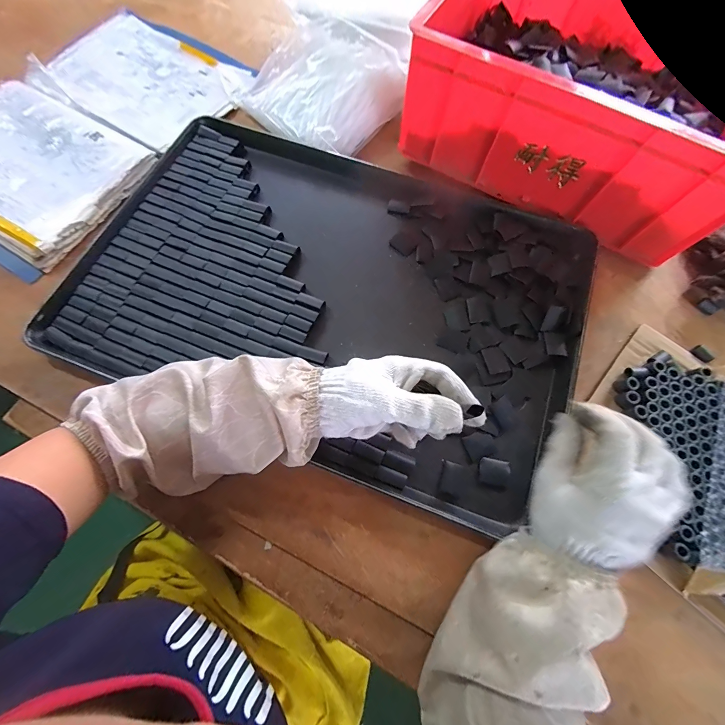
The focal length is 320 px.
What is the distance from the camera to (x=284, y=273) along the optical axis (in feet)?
1.33

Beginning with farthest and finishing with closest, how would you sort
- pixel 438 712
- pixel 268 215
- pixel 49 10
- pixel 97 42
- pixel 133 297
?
1. pixel 49 10
2. pixel 97 42
3. pixel 268 215
4. pixel 133 297
5. pixel 438 712

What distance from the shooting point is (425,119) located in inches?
16.20

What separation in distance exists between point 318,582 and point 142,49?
858 mm

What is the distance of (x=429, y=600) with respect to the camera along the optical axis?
0.31 meters

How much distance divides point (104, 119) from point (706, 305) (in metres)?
0.88

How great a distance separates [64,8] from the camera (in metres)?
0.62

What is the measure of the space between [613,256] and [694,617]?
399 mm

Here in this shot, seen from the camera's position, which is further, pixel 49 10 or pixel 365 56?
pixel 49 10

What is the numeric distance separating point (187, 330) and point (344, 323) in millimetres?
183

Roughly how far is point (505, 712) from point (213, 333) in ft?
1.41

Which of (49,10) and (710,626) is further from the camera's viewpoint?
(49,10)

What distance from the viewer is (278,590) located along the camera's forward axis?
0.32m

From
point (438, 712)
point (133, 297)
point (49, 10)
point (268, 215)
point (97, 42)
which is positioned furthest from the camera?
point (49, 10)

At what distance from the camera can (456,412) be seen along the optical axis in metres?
0.24

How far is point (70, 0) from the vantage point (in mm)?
620

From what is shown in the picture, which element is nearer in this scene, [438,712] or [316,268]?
[438,712]

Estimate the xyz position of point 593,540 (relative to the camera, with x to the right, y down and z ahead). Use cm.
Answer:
(16.2, 12.4, 22.7)

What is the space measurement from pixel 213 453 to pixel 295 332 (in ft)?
0.53

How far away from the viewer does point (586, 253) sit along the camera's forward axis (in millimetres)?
413

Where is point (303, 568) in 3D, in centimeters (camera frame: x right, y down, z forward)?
(-6.0, 20.8, 32.8)

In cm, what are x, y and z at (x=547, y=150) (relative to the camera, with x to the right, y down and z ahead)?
(21.6, -24.8, 38.0)

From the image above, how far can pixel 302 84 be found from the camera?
0.48 m
